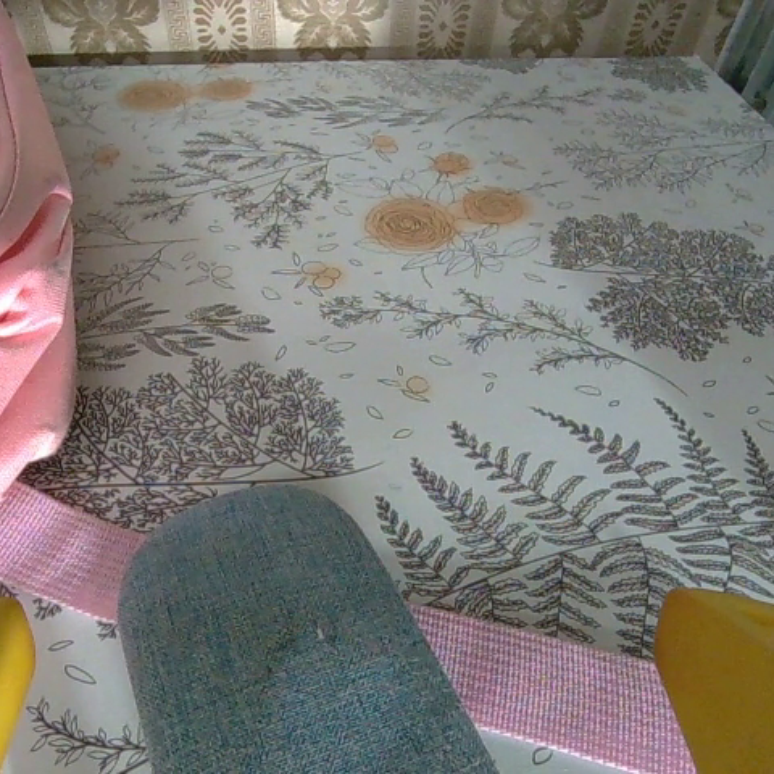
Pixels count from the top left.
**Question:** In a straight line, how far is the grey fabric roll near (286, 636) from the fingertips?
**Answer:** 3.7 centimetres

**Question:** teleop check: sideways distance from claw to the pink strap near (574, 686)?
**Answer:** 5.8 centimetres to the right

**Question:** What's the forward offset of the pink strap near (574, 686) from the fingertips along the tool axis?
**Answer:** 3.8 centimetres

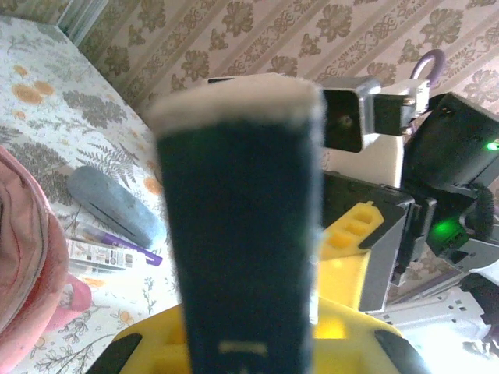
**Question:** In a straight line, how far is the purple pen near (143, 252) from the fingertips?
**Answer:** 38.2 centimetres

**Question:** teleop check: sideways distance from claw to the grey-blue pencil case near (114, 206)?
**Answer:** 19.4 centimetres to the left

**Question:** What's the forward offset of the backpack near (19, 256) from the fingertips along the tool axis?
**Answer:** 13.0 centimetres

